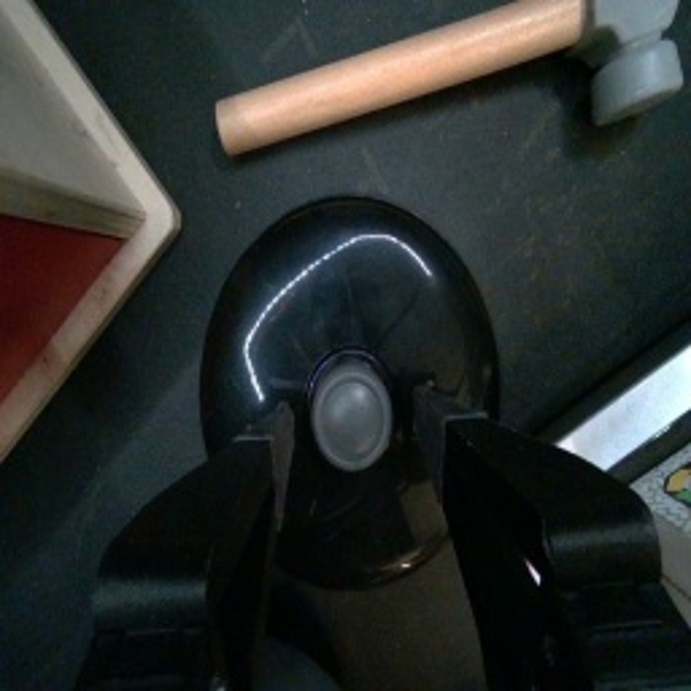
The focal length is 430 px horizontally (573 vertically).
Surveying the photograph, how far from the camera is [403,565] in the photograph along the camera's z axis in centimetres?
16.3

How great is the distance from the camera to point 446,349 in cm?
15.5

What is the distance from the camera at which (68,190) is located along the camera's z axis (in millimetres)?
113

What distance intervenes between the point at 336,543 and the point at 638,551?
11.0 centimetres

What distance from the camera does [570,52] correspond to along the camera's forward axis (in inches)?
5.87

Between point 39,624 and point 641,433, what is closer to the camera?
point 641,433

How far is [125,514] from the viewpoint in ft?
0.58

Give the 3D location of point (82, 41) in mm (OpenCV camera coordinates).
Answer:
(-102, -89, 161)

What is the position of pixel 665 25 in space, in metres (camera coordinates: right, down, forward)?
(0.103, -0.079, 0.136)

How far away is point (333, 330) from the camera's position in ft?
0.49

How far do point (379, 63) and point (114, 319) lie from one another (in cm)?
12.5

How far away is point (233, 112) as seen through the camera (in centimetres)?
14.9

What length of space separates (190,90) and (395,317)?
0.335ft

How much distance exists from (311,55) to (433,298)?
0.08 metres

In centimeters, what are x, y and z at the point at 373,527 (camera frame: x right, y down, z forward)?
(1.0, 5.1, 16.1)

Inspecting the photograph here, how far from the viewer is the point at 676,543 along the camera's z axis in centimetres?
11.8

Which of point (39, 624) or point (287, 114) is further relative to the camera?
point (39, 624)

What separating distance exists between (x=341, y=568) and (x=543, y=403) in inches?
3.68

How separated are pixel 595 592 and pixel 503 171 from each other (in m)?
0.12

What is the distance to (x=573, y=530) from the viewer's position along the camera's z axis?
72 mm
